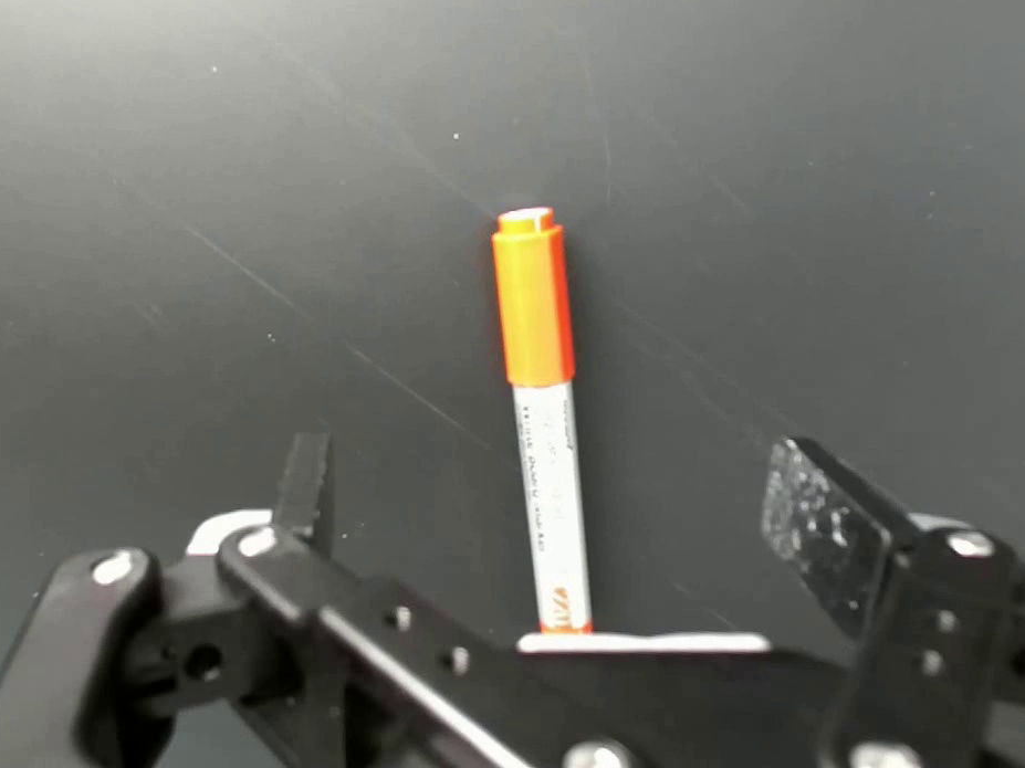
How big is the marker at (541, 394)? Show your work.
Physical span ≈ 13.3 cm
Endpoints: (525, 209), (562, 632)
Span in the image = sqrt((562 - 525)^2 + (632 - 209)^2) = 425 px
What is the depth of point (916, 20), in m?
0.215
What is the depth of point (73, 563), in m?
0.109
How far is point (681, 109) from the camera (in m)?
0.225
